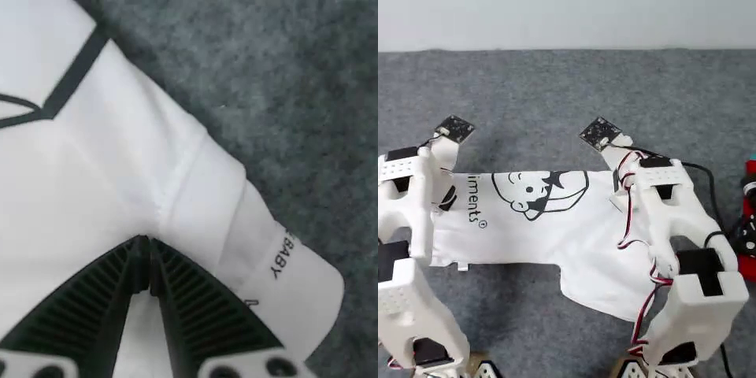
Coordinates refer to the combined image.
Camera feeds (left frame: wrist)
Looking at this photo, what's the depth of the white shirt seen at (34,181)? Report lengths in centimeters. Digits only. 10.9
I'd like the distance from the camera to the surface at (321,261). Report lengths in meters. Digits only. 0.138
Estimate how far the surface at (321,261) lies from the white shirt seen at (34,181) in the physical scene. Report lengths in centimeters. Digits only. 10.7
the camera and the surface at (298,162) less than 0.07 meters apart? No.
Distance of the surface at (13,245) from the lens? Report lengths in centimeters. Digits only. 10.9
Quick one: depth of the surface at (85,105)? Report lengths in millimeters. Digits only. 110
